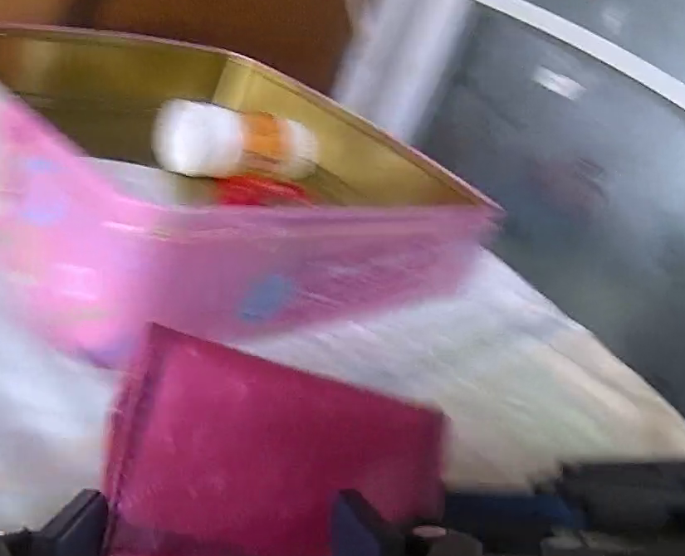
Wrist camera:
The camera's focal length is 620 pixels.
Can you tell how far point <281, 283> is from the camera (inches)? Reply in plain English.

The depth is 10.7 in.

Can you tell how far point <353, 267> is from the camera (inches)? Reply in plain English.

The depth is 12.2 in.

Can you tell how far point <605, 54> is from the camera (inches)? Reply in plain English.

The depth is 22.3 in.

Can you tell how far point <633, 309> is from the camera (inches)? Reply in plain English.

The depth is 23.1 in.

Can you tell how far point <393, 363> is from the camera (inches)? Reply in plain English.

The depth is 12.5 in.

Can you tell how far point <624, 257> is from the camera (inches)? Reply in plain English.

The depth is 23.2 in.

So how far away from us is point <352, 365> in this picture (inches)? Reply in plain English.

Close to 11.7 in.

